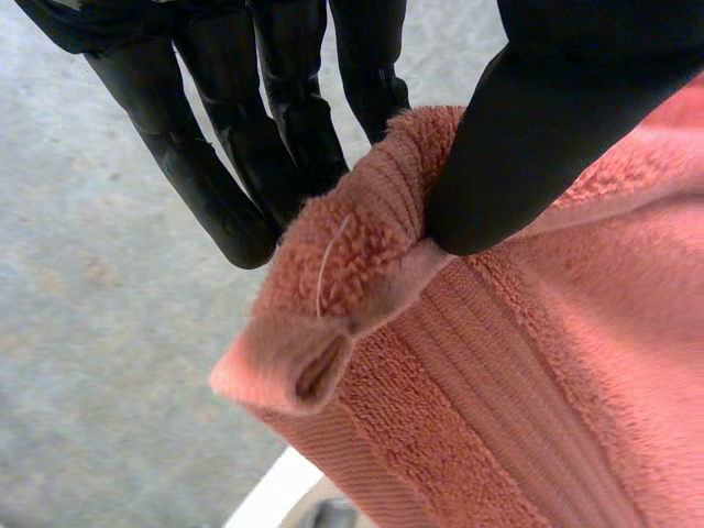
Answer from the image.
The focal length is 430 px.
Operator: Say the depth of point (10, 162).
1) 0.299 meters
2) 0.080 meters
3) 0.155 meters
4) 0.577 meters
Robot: 4) 0.577 meters
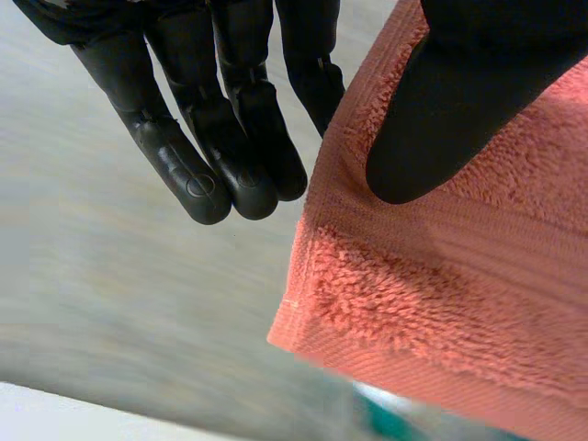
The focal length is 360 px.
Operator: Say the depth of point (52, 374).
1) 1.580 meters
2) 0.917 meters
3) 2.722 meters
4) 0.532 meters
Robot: 4) 0.532 meters
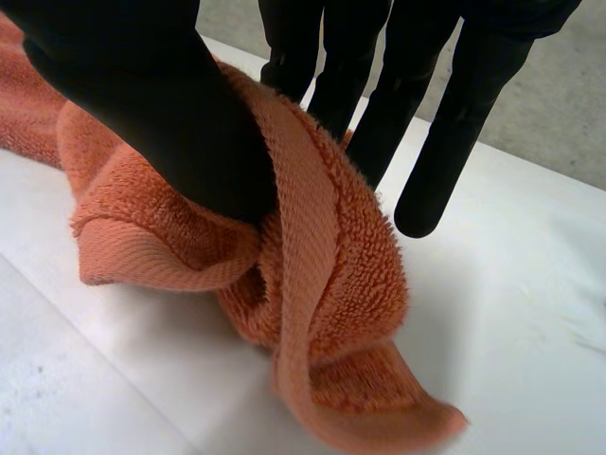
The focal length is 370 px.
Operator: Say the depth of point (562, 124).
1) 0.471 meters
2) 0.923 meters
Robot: 1) 0.471 meters
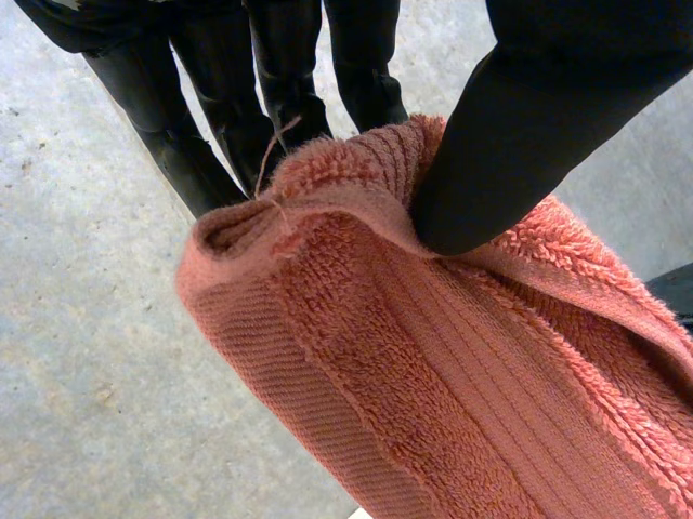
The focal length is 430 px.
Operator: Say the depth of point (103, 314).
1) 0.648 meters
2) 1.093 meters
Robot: 1) 0.648 meters
